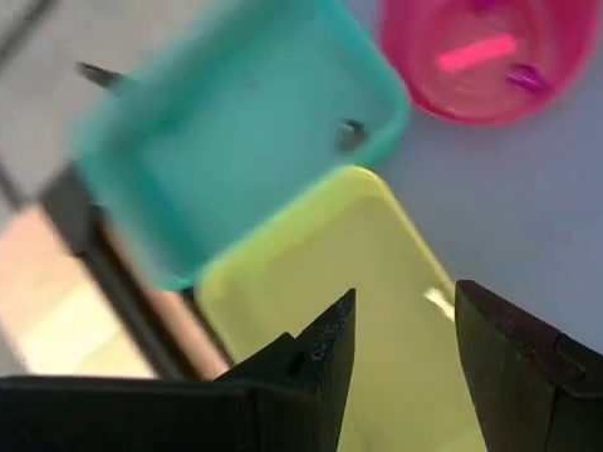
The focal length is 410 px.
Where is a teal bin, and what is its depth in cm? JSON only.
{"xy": [219, 131], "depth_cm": 30.6}
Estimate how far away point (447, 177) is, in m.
0.272
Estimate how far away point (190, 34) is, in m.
0.243
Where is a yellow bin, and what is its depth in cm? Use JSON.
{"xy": [342, 242], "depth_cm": 28.5}
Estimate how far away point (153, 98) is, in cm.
27.2
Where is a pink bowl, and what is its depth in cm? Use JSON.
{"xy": [486, 55], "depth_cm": 26.3}
